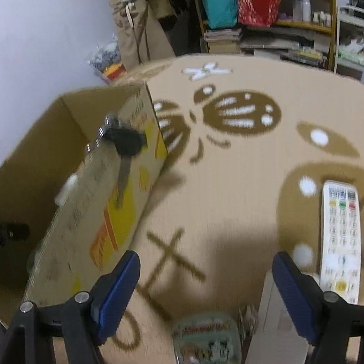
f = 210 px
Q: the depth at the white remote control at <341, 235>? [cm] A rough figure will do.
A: Looks like 15 centimetres.
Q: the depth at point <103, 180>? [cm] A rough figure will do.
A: Looks like 16 centimetres.
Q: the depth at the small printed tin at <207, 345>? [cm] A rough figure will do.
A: Looks like 12 centimetres.
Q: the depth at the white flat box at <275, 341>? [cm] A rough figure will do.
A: Looks like 12 centimetres.
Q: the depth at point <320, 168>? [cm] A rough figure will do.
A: Looks like 21 centimetres.
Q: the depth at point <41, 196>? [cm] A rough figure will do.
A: Looks like 25 centimetres.
